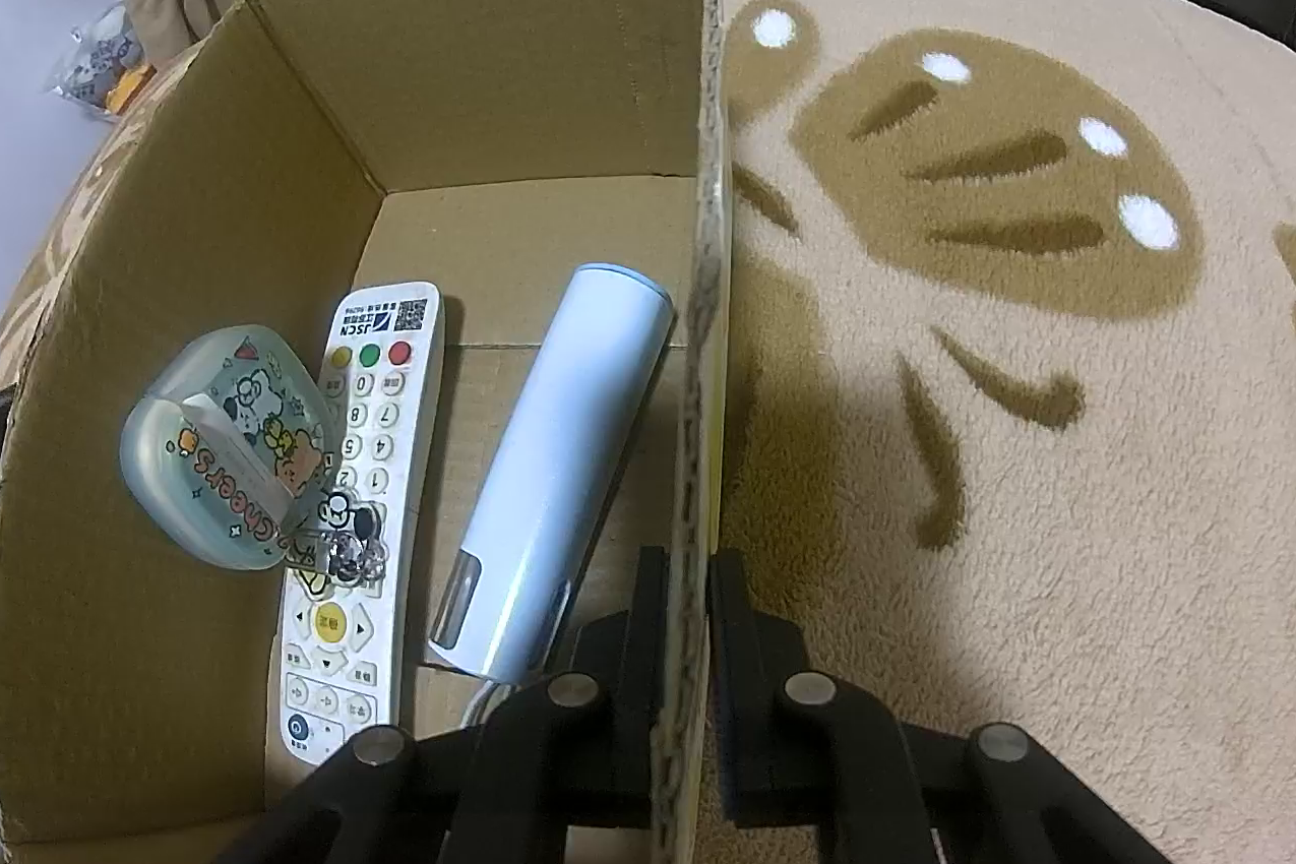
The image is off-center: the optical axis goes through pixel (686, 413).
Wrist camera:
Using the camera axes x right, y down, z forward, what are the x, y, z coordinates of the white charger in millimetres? -40, 39, 141
